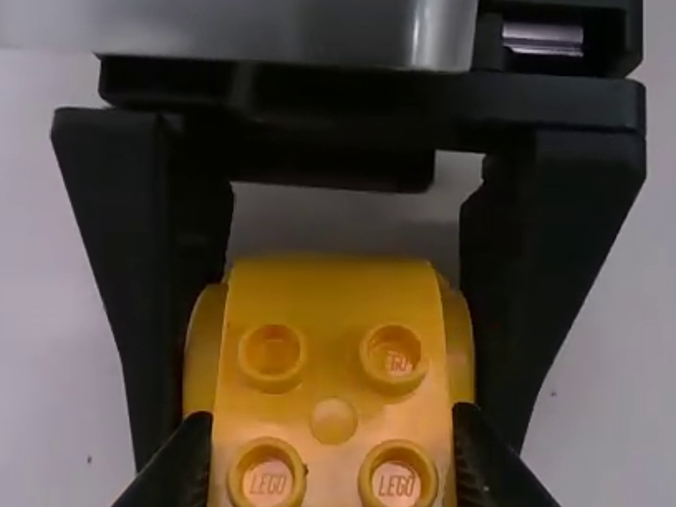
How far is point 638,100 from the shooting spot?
103 millimetres

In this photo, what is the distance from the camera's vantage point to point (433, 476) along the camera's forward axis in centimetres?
8.5

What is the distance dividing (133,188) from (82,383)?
7.3 centimetres

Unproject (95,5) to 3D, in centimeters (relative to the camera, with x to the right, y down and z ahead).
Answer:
(-2.4, -2.4, 6.2)

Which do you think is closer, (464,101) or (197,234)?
(464,101)

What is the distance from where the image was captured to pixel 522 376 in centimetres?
11.4

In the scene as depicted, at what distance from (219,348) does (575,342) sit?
101 mm

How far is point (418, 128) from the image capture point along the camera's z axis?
106 mm

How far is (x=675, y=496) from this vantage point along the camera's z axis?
14.4 centimetres

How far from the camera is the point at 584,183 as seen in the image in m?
0.103

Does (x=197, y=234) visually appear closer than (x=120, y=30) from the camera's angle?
No

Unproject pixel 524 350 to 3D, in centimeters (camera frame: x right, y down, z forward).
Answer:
(3.2, 1.6, 11.2)

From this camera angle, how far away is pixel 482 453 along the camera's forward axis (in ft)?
0.272

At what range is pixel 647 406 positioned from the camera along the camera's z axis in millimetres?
155

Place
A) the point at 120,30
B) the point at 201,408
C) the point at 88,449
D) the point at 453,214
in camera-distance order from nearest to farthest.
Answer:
the point at 120,30
the point at 201,408
the point at 88,449
the point at 453,214

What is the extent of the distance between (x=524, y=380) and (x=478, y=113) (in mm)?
47

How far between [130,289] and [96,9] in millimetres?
59

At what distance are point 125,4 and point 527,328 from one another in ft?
0.267

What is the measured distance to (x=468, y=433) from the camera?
89 millimetres

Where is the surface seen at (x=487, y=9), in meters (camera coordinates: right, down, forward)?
(0.026, -0.042, 0.108)

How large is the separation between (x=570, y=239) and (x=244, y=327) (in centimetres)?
5.4

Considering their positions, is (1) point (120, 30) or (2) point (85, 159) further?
(2) point (85, 159)

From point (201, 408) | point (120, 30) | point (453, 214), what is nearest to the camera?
point (120, 30)
